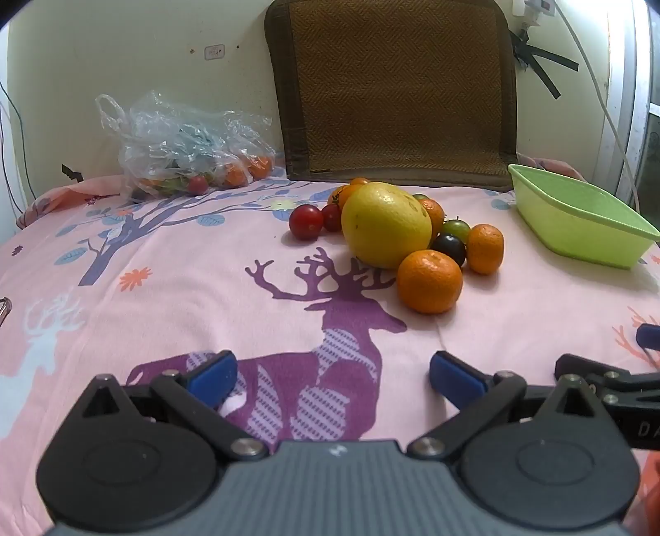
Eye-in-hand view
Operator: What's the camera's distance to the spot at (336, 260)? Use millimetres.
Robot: 232 mm.
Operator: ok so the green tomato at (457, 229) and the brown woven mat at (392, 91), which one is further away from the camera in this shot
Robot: The brown woven mat.
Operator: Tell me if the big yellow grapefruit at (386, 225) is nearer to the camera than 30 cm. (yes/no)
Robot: Yes.
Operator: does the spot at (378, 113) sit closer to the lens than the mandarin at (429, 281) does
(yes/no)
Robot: No.
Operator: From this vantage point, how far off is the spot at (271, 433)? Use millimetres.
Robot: 123 mm.
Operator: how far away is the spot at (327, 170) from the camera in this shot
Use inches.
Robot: 16.8 in.
